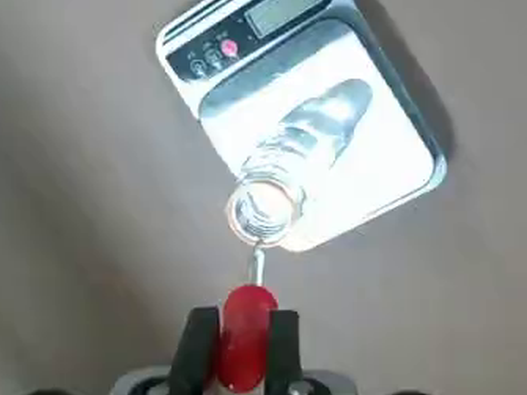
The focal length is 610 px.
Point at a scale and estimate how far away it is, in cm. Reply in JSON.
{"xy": [266, 44], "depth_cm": 43.9}
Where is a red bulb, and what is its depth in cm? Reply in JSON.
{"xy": [249, 304], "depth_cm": 16.2}
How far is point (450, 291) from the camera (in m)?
0.49
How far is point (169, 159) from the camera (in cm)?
50.2
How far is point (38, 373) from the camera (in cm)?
59.7
